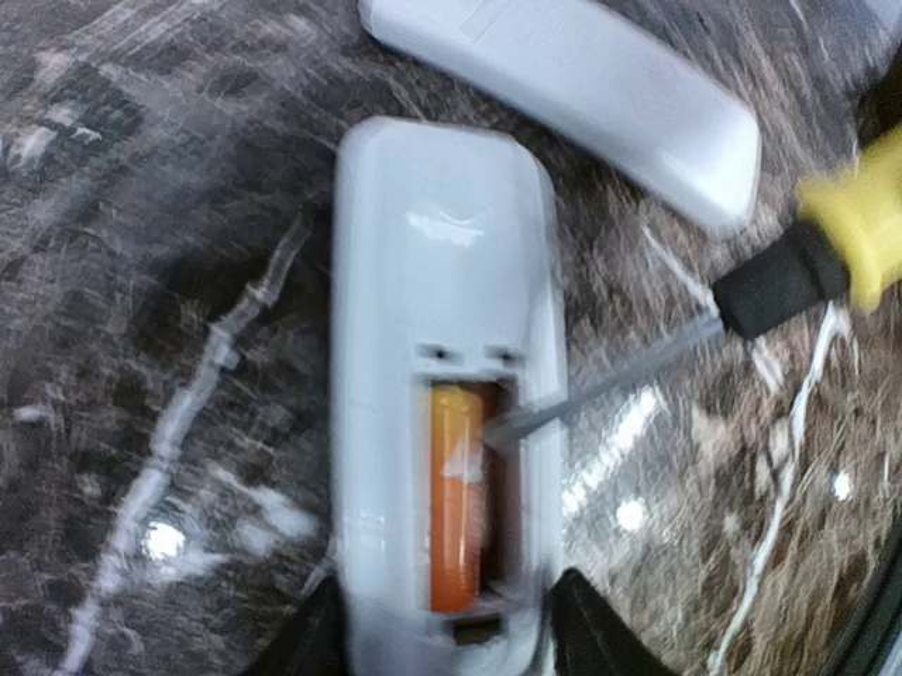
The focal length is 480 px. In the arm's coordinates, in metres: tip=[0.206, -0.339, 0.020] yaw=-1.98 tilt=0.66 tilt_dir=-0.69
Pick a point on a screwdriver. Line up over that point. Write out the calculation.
Screwdriver: pixel (840, 247)
Where the gripper would land: (450, 596)
Error right in the image ≈ 0.038 m
Error up in the image ≈ 0.053 m
Image right, in the arm's axes = (cos(yaw), sin(yaw)) = (cos(-1.98), sin(-1.98)) = (-0.398, -0.917)
Image up, in the arm's axes = (-sin(yaw), cos(yaw)) = (0.917, -0.398)
Move = error right * image right + error up * image up = 0.038 * (-0.398, -0.917) + 0.053 * (0.917, -0.398) = (0.033, -0.056) m
Target = tip + move = (0.206, -0.339) + (0.033, -0.056) = (0.239, -0.395) m
Distance to move = sqrt(0.033^2 + (-0.056)^2) = 0.065 m
Lined up before the move (within 0.02 m)? 0.065 >= 0.02, so no
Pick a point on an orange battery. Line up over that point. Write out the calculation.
Orange battery: pixel (458, 407)
Where the gripper would land: (450, 596)
Error right in the image ≈ -0.001 m
Error up in the image ≈ 0.039 m
Image right, in the arm's axes = (cos(yaw), sin(yaw)) = (cos(-1.98), sin(-1.98)) = (-0.398, -0.917)
Image up, in the arm's axes = (-sin(yaw), cos(yaw)) = (0.917, -0.398)
Move = error right * image right + error up * image up = -0.001 * (-0.398, -0.917) + 0.039 * (0.917, -0.398) = (0.036, -0.015) m
Target = tip + move = (0.206, -0.339) + (0.036, -0.015) = (0.242, -0.354) m
Distance to move = sqrt(0.036^2 + (-0.015)^2) = 0.039 m
Lined up before the move (within 0.02 m)? 0.039 >= 0.02, so no
